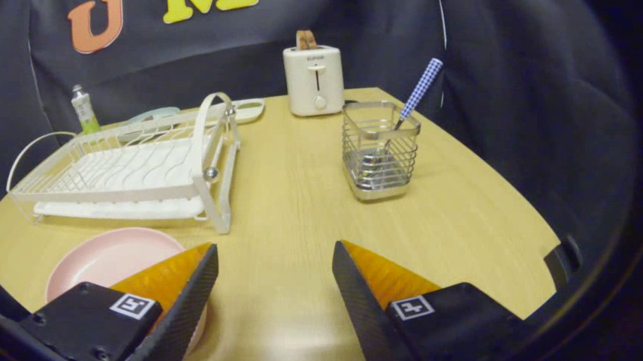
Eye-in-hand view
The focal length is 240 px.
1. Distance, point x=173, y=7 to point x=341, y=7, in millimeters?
592 mm.
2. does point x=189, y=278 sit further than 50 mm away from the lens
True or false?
True.
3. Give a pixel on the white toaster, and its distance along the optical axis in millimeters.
x=313, y=79, 457 mm
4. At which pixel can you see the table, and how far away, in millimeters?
x=288, y=207, 284 mm
